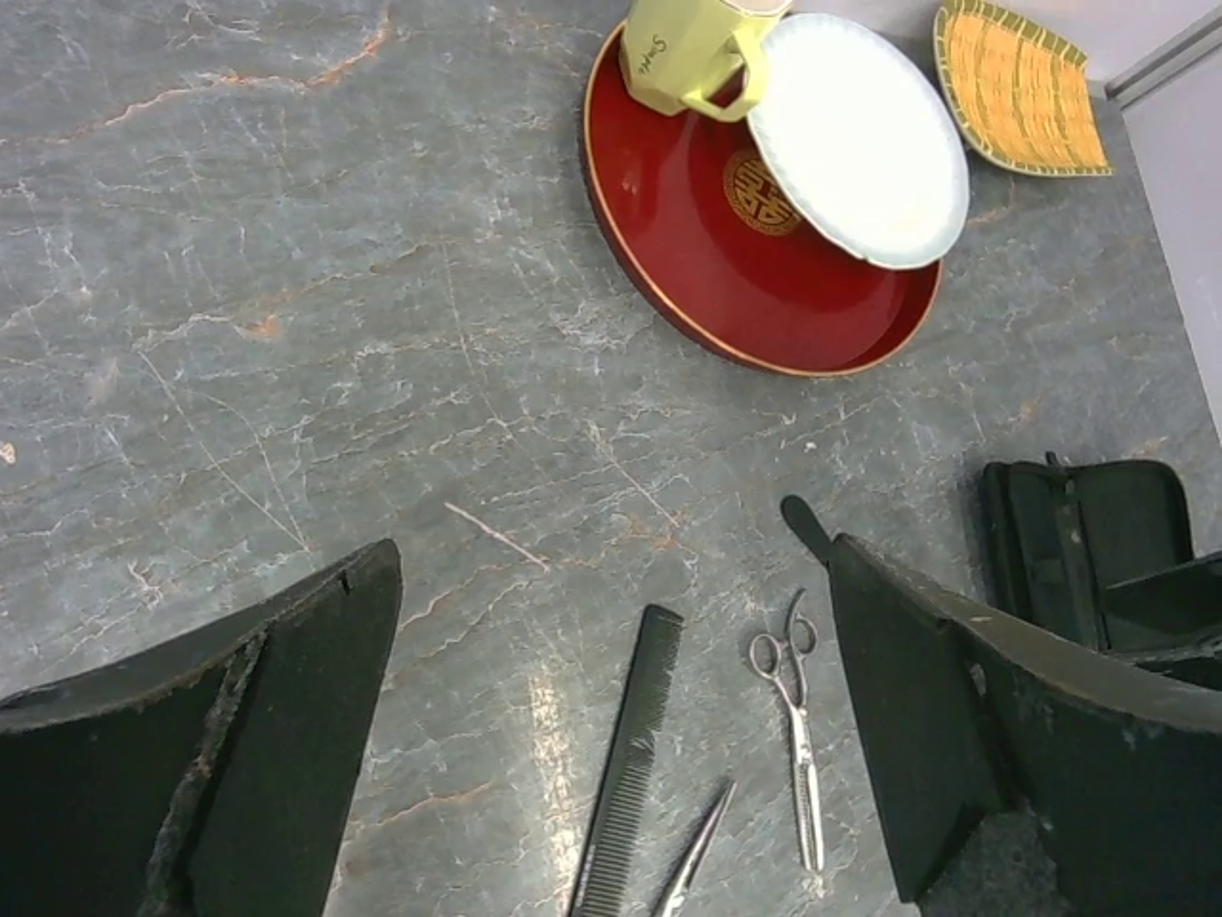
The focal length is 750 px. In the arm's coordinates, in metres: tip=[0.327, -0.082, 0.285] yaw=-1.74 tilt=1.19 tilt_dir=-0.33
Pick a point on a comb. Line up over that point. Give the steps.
Comb: pixel (642, 707)
Spot straight below the gripper: (424, 633)
Error right in the picture ≈ 0.127 m
Error up in the picture ≈ -0.040 m
Picture right, in the arm's axes = (cos(yaw), sin(yaw)) = (cos(-1.74), sin(-1.74)) = (-0.168, -0.986)
Picture up, in the arm's axes = (-sin(yaw), cos(yaw)) = (0.986, -0.168)
Move = error right × picture right + error up × picture up = 0.127 × (-0.168, -0.986) + (-0.040) × (0.986, -0.168) = (-0.061, -0.119) m
New position = tip + move = (0.327, -0.082) + (-0.061, -0.119) = (0.266, -0.201) m
Length of the move = √((-0.061)² + (-0.119)²) = 0.134 m
Lined up to begin with (within 0.02 m)? 0.134 ≥ 0.02, so no
